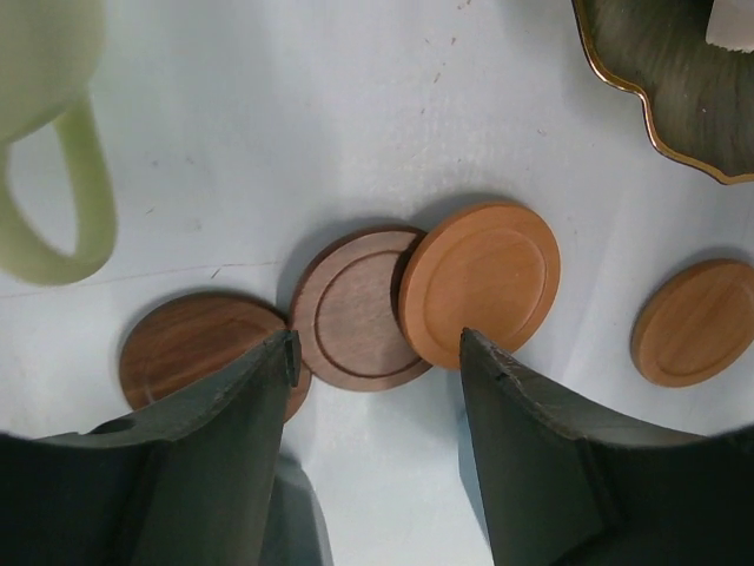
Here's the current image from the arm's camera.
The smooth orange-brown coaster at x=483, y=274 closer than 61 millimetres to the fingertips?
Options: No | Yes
No
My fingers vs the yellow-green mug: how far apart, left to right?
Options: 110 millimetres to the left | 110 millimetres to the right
110 millimetres to the left
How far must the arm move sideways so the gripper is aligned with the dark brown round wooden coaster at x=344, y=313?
15 millimetres to the left
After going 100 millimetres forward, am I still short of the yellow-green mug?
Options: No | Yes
No
